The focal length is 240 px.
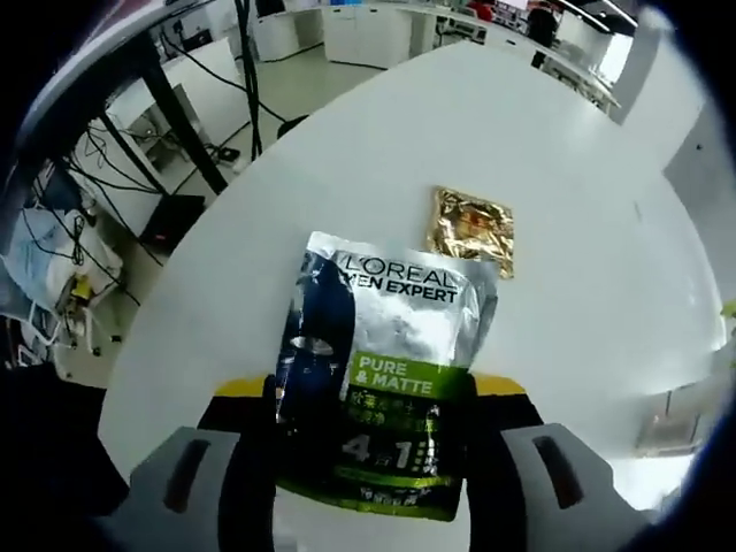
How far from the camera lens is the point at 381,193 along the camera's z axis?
0.553 feet

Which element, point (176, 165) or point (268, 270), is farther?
point (176, 165)

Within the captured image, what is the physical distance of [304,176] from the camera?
0.577ft

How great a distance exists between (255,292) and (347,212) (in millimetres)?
81

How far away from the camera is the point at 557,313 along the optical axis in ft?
0.438

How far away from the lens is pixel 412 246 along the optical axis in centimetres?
15.1

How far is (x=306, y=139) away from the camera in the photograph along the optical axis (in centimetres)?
19.6

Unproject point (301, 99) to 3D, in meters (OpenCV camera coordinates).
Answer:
(-0.533, -1.351, 1.501)

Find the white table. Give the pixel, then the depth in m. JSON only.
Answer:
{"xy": [575, 265], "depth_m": 0.149}

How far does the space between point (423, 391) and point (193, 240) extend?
0.620ft

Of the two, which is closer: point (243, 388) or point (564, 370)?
point (243, 388)

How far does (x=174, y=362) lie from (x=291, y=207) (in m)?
0.141

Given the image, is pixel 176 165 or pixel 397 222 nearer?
pixel 397 222

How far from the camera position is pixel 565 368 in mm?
118

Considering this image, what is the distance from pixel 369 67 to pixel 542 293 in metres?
2.633

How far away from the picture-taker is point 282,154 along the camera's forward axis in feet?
0.616

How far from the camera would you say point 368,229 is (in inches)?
6.15

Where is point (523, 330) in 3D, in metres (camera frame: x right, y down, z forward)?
(0.098, 0.037, 0.130)
